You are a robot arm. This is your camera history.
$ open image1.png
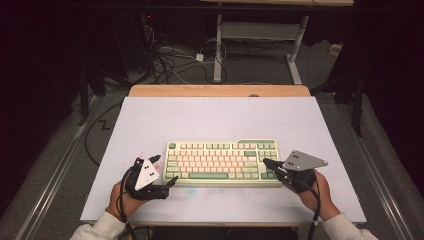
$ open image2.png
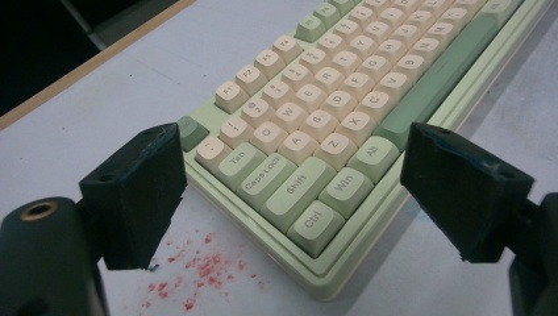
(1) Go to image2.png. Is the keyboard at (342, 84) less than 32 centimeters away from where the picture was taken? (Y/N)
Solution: Y.
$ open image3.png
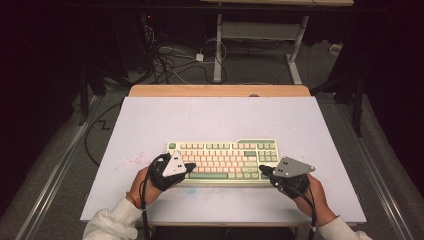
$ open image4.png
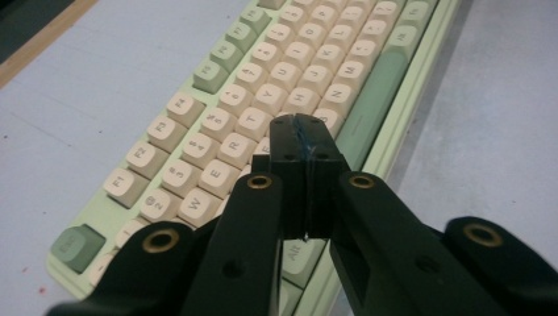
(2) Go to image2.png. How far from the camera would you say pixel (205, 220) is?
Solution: 17.8 centimeters.
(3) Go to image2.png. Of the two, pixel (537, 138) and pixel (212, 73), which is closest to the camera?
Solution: Pixel (537, 138).
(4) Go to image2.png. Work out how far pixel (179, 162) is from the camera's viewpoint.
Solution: 9.9 centimeters.
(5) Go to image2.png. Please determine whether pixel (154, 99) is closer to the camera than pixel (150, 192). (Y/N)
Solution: N.
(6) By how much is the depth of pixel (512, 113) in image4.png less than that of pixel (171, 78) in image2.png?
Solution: 13.4 centimeters.
